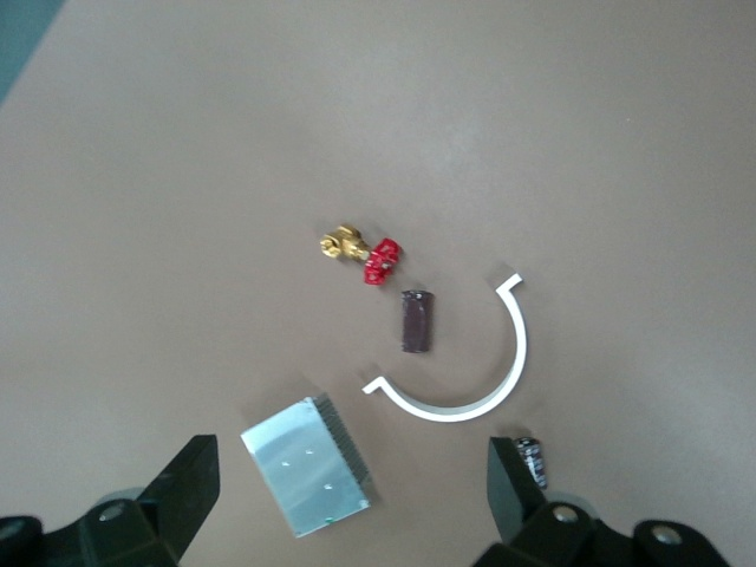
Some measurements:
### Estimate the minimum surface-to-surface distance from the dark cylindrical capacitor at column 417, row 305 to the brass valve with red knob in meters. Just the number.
0.022

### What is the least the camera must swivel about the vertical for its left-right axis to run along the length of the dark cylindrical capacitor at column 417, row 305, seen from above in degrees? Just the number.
89

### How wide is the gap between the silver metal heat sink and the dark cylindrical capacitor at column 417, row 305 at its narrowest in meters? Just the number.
0.106

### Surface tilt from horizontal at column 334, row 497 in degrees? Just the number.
0

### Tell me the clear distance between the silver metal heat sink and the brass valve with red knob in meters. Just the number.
0.136

